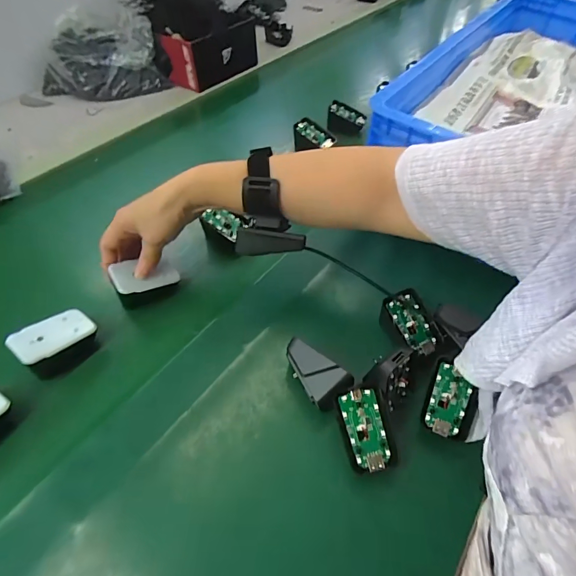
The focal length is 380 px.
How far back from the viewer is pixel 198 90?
736mm

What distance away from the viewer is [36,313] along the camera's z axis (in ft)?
2.157

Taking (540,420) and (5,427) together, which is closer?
(540,420)

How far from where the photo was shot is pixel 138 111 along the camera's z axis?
27.62 inches

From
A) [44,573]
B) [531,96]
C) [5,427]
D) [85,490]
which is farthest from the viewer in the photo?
[531,96]

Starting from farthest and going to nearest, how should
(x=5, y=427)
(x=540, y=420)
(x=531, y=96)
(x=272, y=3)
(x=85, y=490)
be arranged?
(x=272, y=3), (x=531, y=96), (x=5, y=427), (x=85, y=490), (x=540, y=420)

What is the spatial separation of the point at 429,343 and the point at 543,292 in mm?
147

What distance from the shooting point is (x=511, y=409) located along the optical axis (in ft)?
0.747

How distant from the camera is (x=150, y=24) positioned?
688mm

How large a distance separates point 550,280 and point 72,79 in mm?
806

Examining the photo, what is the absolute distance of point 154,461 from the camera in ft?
1.063

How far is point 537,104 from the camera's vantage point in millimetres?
548

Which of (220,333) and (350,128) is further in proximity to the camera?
(350,128)

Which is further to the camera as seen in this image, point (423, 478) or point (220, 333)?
point (220, 333)

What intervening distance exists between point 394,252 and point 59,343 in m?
0.356

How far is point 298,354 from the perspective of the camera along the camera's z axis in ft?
1.134

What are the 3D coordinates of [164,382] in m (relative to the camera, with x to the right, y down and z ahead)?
(-0.122, 0.093, 0.373)

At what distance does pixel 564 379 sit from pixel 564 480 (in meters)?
0.051

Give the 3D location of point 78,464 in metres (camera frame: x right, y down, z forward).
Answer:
(-0.173, 0.146, 0.313)

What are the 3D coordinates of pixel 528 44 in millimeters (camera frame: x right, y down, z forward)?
(406, -411, 632)

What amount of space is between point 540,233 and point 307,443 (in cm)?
25.2

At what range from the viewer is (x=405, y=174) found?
305 millimetres

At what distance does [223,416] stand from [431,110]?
472 mm
